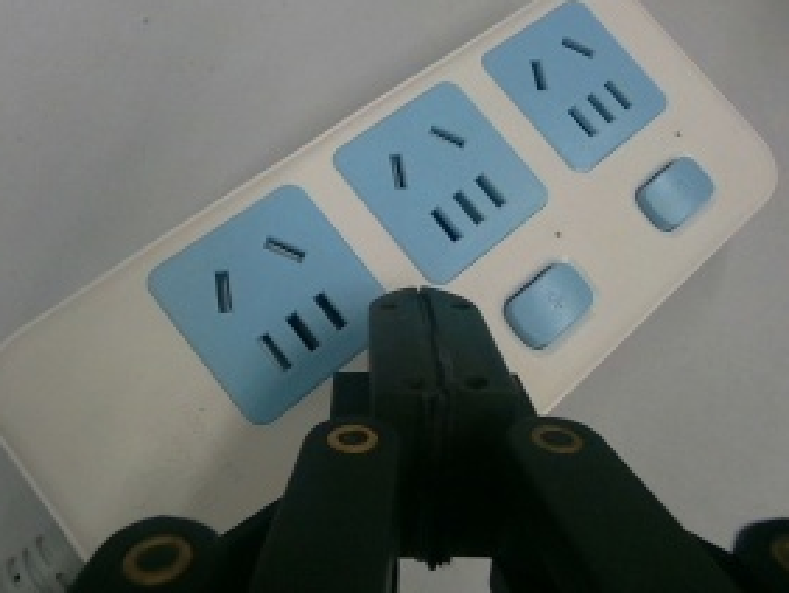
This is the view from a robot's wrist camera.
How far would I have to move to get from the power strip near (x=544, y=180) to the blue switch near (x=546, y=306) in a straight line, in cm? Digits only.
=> 2.8
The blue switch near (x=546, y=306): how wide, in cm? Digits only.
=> 1.1
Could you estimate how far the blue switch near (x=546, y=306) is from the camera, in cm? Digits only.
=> 12.0
